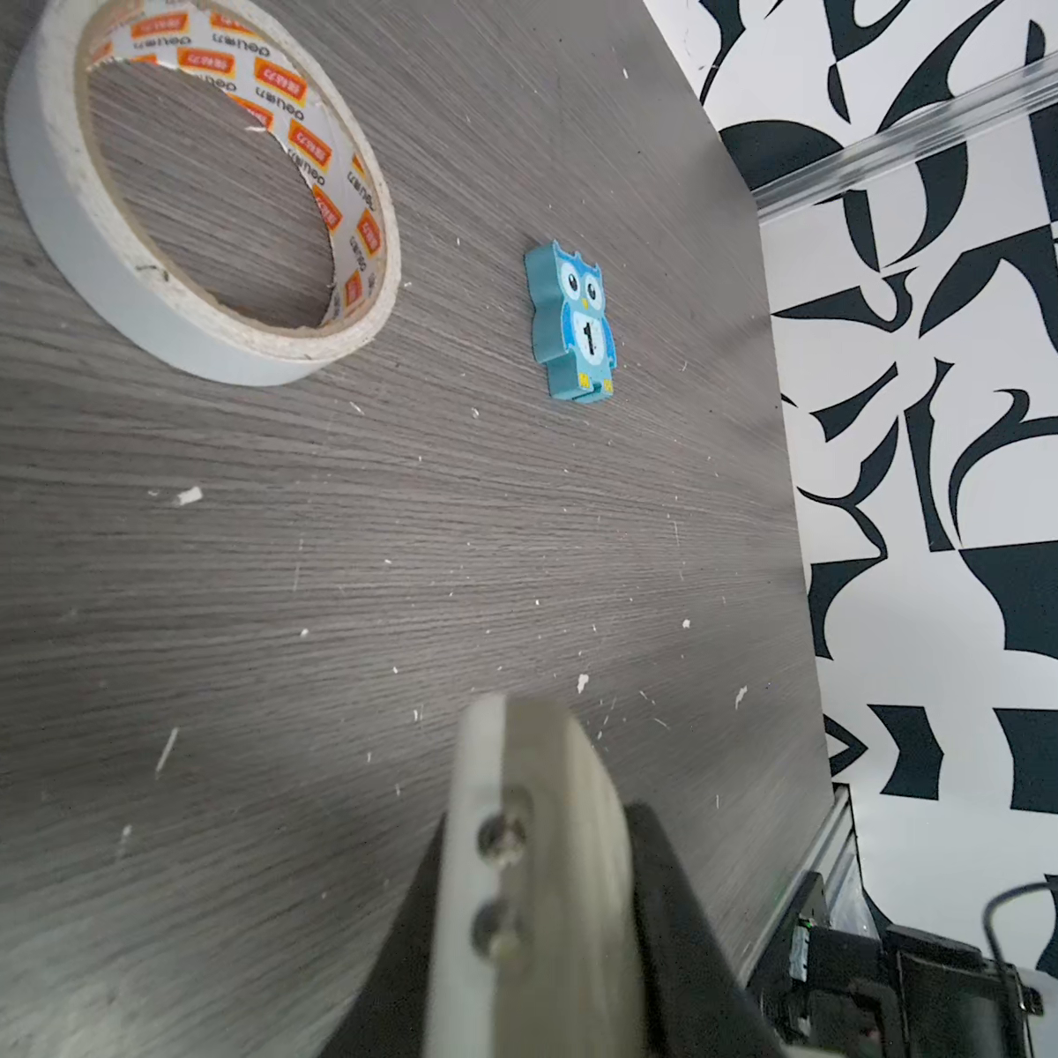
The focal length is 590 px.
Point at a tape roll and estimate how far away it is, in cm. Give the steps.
Location: (224, 41)
Endpoints: (18, 193), (388, 193)
Apparent span = 388 - 18 = 370 px
True span ≈ 9.2 cm
Depth = focal length * true span / apparent span = 590 * 9.2 / 370 = 14.7 cm
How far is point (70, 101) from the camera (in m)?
0.120
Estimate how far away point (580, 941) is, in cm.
5.8
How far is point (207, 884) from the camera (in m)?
0.143
